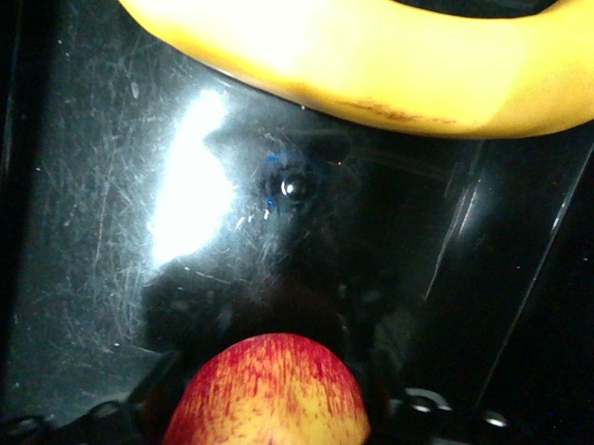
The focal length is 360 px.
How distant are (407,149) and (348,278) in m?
0.057

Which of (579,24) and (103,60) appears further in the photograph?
(103,60)

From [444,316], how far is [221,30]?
0.136 metres

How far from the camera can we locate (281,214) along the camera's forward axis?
5.63 inches

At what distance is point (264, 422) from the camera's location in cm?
9.5

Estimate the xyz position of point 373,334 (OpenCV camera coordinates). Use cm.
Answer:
(3.2, 4.6, 15.5)

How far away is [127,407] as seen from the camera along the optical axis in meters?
0.111

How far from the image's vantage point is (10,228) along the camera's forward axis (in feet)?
0.461

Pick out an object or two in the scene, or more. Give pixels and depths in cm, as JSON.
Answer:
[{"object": "glossy box floor", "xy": [111, 232], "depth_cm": 14.3}, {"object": "red-and-yellow apple", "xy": [269, 389], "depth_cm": 10.3}, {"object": "banana", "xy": [371, 65], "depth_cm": 9.8}]

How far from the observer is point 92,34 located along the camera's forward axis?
12.8cm

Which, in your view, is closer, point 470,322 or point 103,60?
point 103,60

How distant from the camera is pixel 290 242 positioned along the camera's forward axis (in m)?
0.146

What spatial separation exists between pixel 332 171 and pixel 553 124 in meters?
0.073

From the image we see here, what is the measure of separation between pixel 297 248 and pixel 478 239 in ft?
0.244

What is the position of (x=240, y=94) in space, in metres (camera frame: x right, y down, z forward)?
(-0.022, -0.049, 0.133)

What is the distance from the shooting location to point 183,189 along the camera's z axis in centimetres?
14.0

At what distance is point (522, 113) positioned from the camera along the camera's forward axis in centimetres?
10.4

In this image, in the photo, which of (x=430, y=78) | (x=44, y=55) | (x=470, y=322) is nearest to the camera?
(x=430, y=78)
